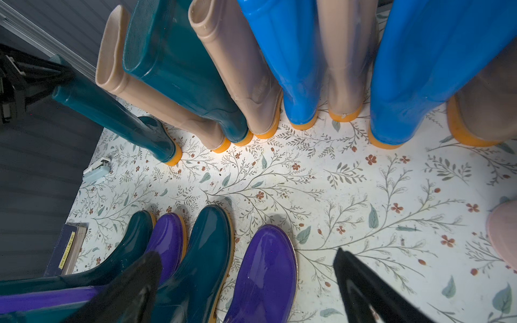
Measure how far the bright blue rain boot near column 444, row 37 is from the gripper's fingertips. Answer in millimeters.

Roughly 200 mm.

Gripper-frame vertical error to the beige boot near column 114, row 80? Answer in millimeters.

Up: 69 mm.

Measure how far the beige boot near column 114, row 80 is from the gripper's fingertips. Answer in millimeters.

Roughly 245 mm.

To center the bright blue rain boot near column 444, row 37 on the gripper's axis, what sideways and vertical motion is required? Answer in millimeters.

Right: 142 mm, then up: 103 mm.

